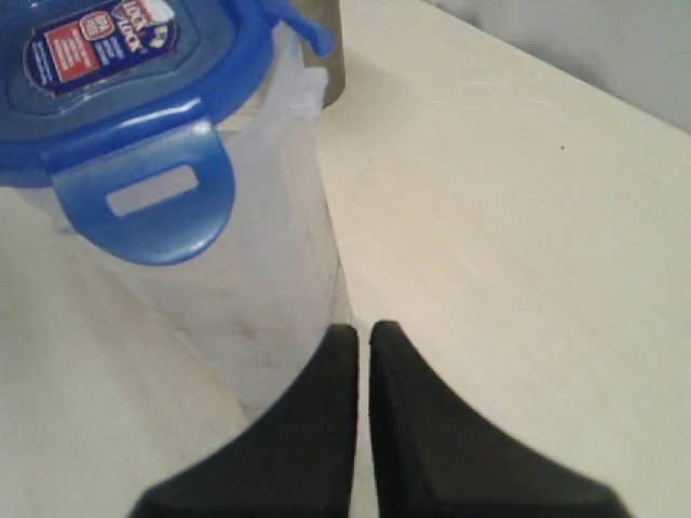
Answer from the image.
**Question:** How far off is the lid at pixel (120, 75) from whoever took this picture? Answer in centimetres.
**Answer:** I'd estimate 11.7 cm.

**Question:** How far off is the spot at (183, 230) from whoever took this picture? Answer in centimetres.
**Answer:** I'd estimate 11.3 cm.

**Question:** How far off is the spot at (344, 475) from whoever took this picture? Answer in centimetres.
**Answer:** I'd estimate 6.1 cm.

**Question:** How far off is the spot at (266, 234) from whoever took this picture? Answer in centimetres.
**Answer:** I'd estimate 15.2 cm.

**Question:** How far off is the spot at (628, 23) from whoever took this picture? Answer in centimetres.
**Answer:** I'd estimate 32.3 cm.

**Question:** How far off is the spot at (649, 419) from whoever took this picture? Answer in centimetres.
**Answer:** I'd estimate 23.2 cm.

